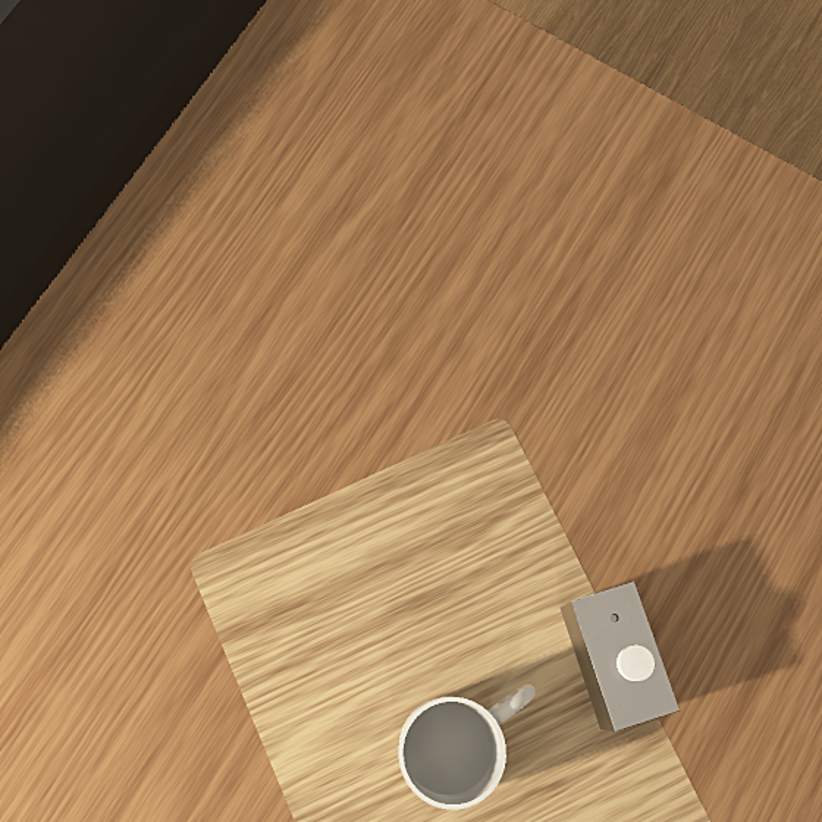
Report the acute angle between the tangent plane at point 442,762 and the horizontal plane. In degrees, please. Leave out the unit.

0

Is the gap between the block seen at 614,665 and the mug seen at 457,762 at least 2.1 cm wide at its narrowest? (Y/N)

Y

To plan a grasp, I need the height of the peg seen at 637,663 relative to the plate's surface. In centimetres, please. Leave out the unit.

1.1

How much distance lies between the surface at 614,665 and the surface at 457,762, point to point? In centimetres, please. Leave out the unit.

13.6

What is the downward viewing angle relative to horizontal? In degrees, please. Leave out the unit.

75

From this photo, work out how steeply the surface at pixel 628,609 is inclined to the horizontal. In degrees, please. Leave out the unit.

0

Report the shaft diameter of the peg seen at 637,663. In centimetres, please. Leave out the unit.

2.4

